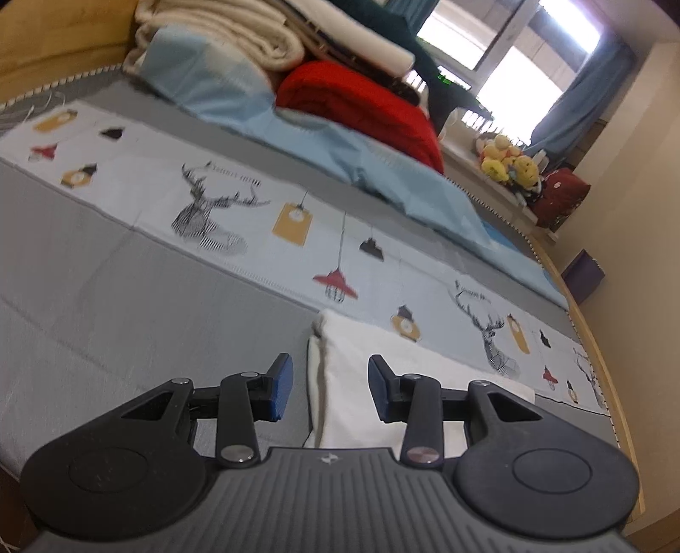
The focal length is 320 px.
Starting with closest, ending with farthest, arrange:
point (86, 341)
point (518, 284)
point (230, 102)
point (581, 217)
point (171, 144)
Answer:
point (86, 341) → point (171, 144) → point (230, 102) → point (518, 284) → point (581, 217)

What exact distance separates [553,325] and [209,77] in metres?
1.33

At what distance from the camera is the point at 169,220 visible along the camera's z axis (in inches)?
16.96

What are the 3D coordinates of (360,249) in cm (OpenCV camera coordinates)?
(5.3, -7.4, 62.6)

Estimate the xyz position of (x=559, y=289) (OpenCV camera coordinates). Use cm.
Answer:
(102.5, 1.4, 117.9)

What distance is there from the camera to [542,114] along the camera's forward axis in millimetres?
1766

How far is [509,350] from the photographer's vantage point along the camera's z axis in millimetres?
647

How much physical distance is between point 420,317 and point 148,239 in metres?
0.47

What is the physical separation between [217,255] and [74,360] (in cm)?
25.1

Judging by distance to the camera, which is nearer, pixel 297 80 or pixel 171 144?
pixel 171 144

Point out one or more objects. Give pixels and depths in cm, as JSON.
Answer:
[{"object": "grey bedspread", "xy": [127, 297], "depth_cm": 31.8}]

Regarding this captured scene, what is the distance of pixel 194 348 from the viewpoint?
32.5 centimetres

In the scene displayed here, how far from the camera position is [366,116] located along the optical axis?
0.80 meters

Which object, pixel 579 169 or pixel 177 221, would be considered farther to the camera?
pixel 579 169

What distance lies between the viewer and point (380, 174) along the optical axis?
32.89 inches

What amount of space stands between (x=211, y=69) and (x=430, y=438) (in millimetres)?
924

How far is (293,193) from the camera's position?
65.5 centimetres

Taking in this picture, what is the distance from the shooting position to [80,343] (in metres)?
0.25
